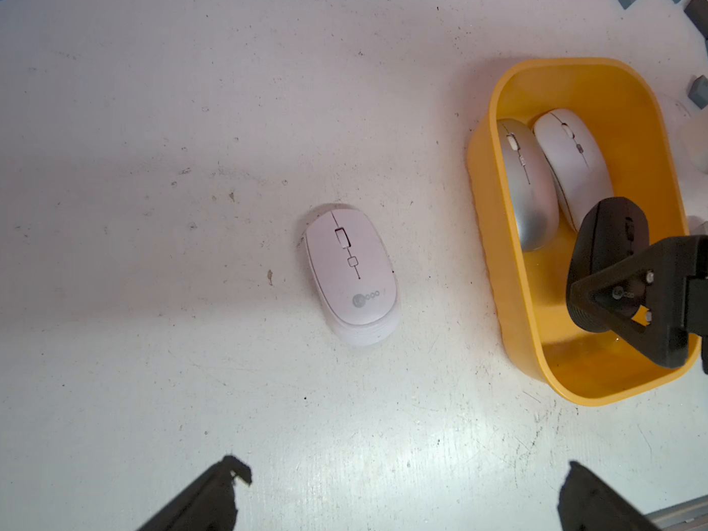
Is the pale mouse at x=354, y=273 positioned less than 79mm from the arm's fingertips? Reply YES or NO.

NO

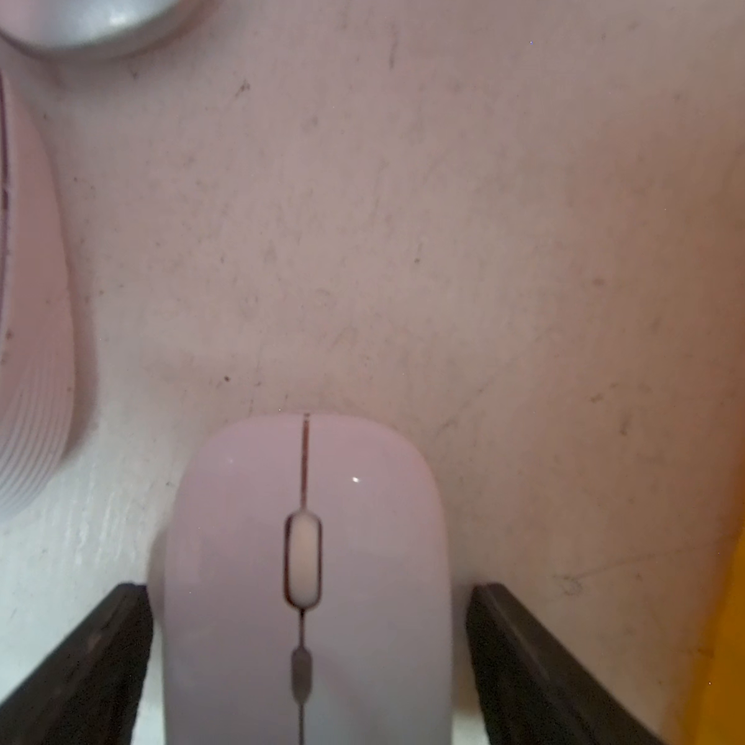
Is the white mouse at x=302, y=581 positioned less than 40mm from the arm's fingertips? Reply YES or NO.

YES

